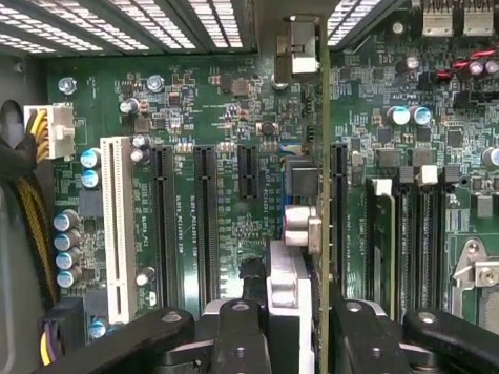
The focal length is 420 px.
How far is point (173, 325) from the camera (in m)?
0.099
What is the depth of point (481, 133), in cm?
19.8
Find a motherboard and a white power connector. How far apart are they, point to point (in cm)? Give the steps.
Motherboard: pixel (465, 207), depth ≈ 20.0 cm
White power connector: pixel (59, 113), depth ≈ 18.3 cm
Difference in the image plane ≈ 19.4 cm
Depth difference = 20.0 - 18.3 = 1.7 cm
Straight-line distance = √(difference in the image plane² + depth difference²) = √(19.4² + 1.7²) = 19.5 cm
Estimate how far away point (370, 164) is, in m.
0.199
